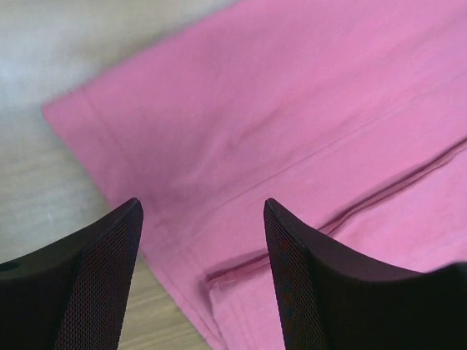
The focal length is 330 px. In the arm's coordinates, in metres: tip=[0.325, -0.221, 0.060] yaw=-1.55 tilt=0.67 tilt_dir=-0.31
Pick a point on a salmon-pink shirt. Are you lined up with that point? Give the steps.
Salmon-pink shirt: at (280, 87)
Going straight down, the gripper lands at: (185, 179)
Gap right in the picture ≈ 0.057 m
Gap up in the picture ≈ 0.052 m
Picture right, in the arm's axes = (cos(yaw), sin(yaw)) = (cos(-1.55), sin(-1.55)) = (0.021, -1.000)
Picture up, in the arm's axes = (-sin(yaw), cos(yaw)) = (1.000, 0.021)
Move = gap right × picture right + gap up × picture up = 0.057 × (0.021, -1.000) + 0.052 × (1.000, 0.021) = (0.053, -0.056) m
New position = tip + move = (0.325, -0.221) + (0.053, -0.056) = (0.378, -0.277) m
Distance to move = √(0.053² + (-0.056)²) = 0.077 m
Lined up (within 0.02 m)? 0.077 ≥ 0.02, so no
